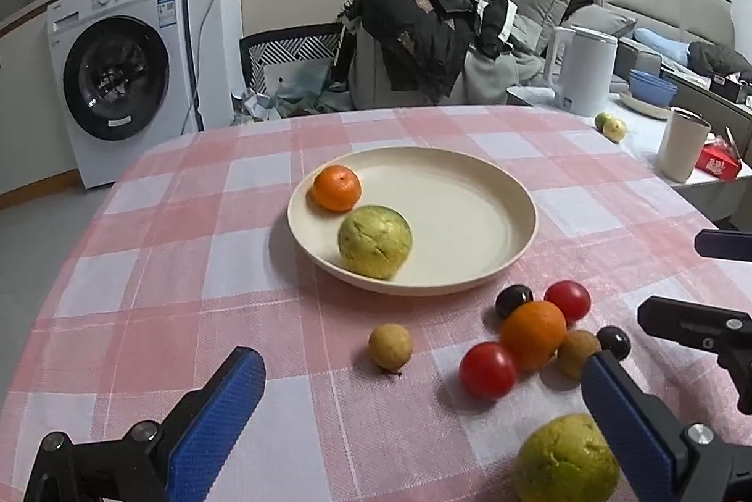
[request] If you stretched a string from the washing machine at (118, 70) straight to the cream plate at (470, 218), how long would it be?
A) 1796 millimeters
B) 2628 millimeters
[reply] A
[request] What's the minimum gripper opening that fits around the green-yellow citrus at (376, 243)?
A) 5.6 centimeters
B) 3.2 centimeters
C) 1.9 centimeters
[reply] A
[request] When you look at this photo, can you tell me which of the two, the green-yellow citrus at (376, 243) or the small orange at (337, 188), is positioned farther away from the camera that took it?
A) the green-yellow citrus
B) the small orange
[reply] B
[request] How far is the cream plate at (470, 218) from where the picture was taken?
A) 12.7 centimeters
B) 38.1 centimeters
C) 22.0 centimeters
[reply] B
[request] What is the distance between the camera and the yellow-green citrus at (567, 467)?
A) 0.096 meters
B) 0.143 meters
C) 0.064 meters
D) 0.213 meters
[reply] B
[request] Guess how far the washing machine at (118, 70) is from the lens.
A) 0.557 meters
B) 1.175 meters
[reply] B
